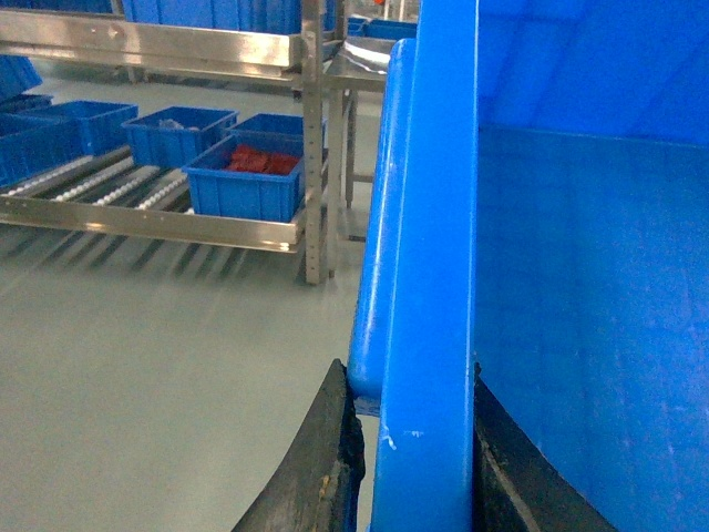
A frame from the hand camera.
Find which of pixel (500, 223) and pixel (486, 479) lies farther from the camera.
Pixel (500, 223).
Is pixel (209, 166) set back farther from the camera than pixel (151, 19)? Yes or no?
Yes.
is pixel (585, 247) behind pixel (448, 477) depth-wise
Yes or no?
Yes.
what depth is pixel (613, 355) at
9 inches.
